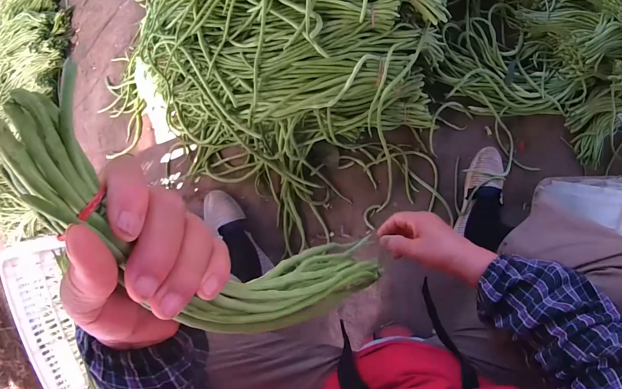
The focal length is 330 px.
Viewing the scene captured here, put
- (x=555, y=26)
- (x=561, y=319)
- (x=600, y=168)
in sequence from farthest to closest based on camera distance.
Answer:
(x=600, y=168)
(x=555, y=26)
(x=561, y=319)

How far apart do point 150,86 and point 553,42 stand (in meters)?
0.962

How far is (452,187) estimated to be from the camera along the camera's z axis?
0.629 m

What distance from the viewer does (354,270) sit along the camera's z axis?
300mm

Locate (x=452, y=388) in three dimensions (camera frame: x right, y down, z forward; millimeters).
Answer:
(154, 220, 295)

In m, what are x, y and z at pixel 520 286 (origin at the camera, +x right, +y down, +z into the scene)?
(0.214, 0.097, 0.278)

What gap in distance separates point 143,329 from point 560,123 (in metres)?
0.834

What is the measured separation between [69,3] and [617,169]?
183.0 centimetres

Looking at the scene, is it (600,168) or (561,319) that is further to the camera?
(600,168)

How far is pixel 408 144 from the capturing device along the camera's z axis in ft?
2.073

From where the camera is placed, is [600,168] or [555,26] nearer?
[555,26]

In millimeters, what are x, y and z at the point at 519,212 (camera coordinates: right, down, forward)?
(478, 44, 642)

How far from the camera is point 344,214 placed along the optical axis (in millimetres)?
669

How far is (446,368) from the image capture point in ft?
1.038

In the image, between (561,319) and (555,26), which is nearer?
(561,319)

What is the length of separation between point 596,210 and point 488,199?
0.231 metres

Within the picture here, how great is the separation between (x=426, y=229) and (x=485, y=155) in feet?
1.027

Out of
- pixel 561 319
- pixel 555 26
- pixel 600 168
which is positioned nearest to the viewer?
pixel 561 319

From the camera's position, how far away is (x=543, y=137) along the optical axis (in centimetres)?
60.4

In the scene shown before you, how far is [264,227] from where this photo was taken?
27.26 inches

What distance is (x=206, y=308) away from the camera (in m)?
0.153

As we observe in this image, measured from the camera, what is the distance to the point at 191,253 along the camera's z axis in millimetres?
138

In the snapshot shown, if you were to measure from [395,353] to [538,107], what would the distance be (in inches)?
23.37
